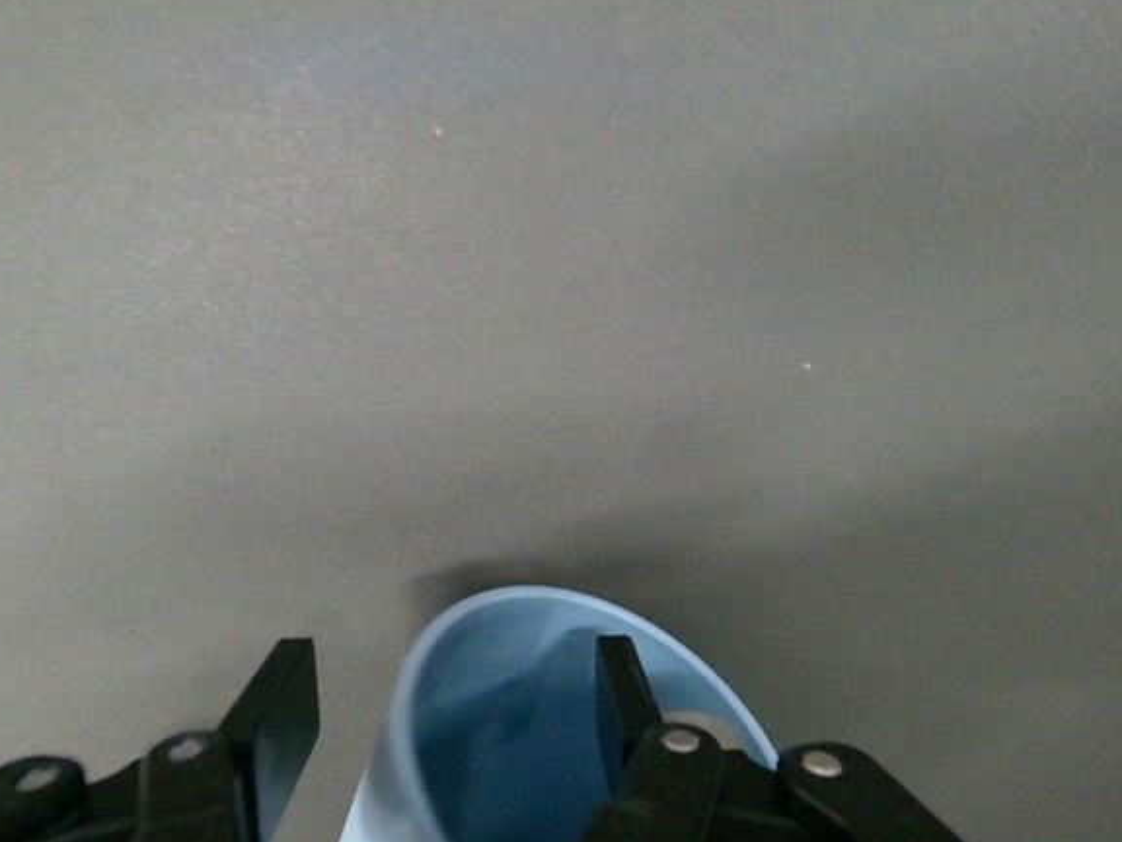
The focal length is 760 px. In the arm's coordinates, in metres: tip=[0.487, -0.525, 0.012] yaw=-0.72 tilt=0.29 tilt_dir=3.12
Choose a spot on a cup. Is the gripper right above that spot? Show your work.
Cup: pixel (519, 743)
Spot straight below the gripper: (457, 705)
Error right in the picture: about 0.012 m
Error up in the picture: about -0.015 m
Picture right, in the arm's axes = (cos(yaw), sin(yaw)) = (cos(-0.72), sin(-0.72)) = (0.752, -0.659)
Picture up, in the arm's axes = (-sin(yaw), cos(yaw)) = (0.659, 0.752)
Move = error right * picture right + error up * picture up = 0.012 * (0.752, -0.659) + (-0.015) * (0.659, 0.752) = (-0.001, -0.019) m
Target = tip + move = (0.487, -0.525) + (-0.001, -0.019) = (0.486, -0.544) m
Distance to move = sqrt((-0.001)^2 + (-0.019)^2) = 0.019 m
Lined up (within 0.02 m)? 0.019 < 0.02, so yes
